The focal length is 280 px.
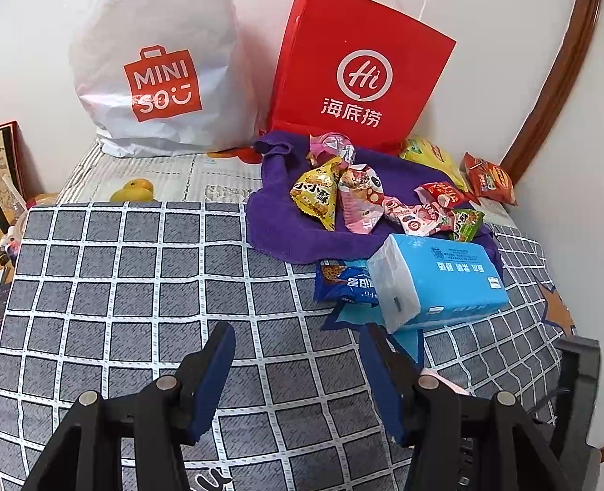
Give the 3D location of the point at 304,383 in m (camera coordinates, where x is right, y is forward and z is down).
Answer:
(0.002, 0.202, 0.109)

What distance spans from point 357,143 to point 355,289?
0.901ft

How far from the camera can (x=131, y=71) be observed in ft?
0.78

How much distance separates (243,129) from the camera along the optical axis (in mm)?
375

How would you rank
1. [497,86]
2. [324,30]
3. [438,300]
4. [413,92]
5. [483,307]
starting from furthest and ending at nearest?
[497,86], [413,92], [324,30], [483,307], [438,300]

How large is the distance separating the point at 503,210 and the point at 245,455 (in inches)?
29.27

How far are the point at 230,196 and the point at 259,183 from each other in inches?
1.95

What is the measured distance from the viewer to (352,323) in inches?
9.74

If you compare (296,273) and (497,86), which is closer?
(296,273)

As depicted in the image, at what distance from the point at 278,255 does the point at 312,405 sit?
14.3 centimetres

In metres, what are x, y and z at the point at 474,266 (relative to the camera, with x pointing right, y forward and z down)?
(0.191, 0.267, 0.021)

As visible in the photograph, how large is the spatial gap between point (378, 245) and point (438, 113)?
44.4 centimetres

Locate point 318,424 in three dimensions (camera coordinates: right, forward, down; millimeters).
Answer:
(13, 180, 135)

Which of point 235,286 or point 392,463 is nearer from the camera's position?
point 392,463

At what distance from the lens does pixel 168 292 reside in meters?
0.22

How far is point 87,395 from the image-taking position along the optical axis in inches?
2.25

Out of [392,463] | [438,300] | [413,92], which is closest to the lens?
[392,463]

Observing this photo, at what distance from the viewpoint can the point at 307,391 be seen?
0.20 meters

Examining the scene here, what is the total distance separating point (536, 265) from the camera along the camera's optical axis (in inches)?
17.67

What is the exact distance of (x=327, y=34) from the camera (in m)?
0.29

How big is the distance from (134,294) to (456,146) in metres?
0.72

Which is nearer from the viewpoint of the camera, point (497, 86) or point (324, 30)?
point (324, 30)

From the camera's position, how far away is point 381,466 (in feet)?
0.53
